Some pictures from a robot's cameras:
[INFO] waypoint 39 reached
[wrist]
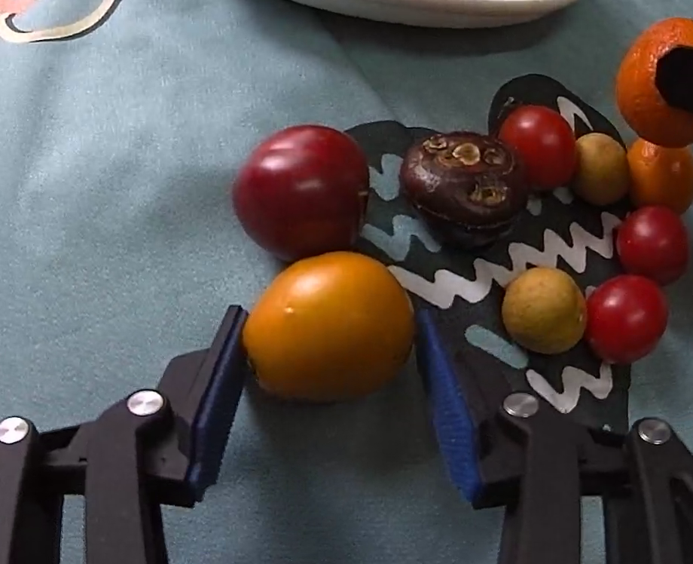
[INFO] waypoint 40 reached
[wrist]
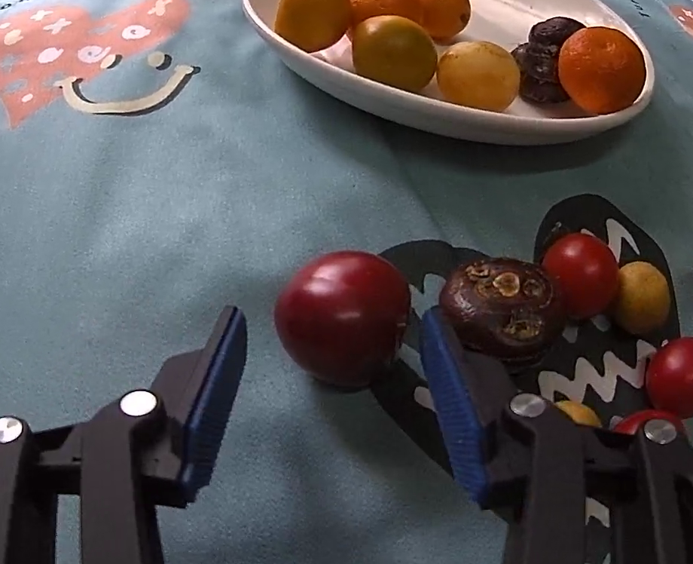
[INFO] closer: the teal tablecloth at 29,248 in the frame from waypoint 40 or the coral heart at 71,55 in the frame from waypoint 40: the teal tablecloth
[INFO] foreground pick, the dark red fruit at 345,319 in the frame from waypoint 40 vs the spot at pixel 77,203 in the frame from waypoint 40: the dark red fruit at 345,319 in the frame from waypoint 40
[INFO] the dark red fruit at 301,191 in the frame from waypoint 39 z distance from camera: 11 cm
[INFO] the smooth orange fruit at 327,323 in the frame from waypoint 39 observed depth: 10 cm
